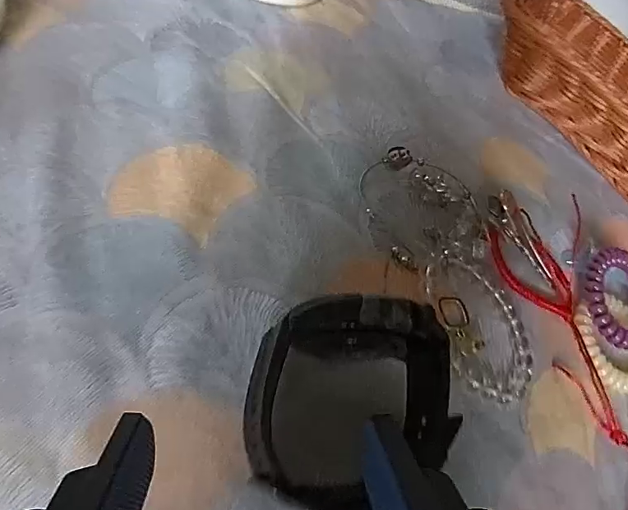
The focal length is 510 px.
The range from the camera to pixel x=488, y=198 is 25.1 cm.
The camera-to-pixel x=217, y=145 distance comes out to 20.9 cm.
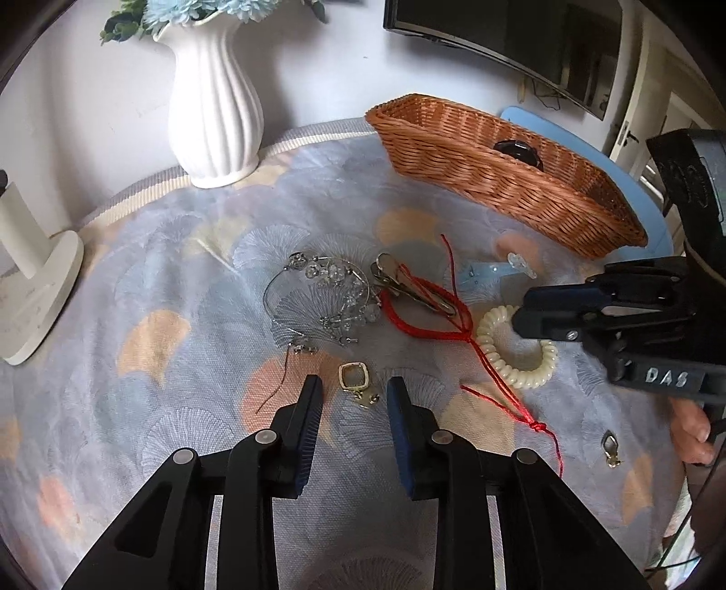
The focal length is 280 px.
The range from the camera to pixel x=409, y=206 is 22.0 cm.
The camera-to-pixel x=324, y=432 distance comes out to 11.7 cm.
